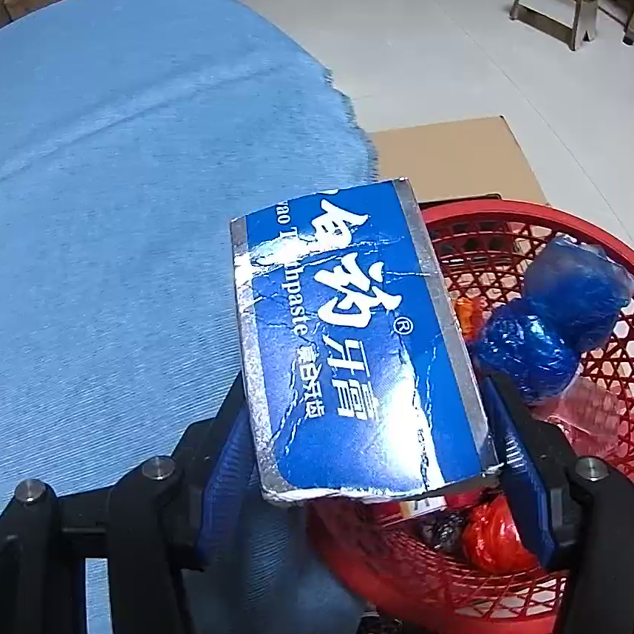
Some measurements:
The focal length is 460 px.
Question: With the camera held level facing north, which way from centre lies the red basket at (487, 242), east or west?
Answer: east

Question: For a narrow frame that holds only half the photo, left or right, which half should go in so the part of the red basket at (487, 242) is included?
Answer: right

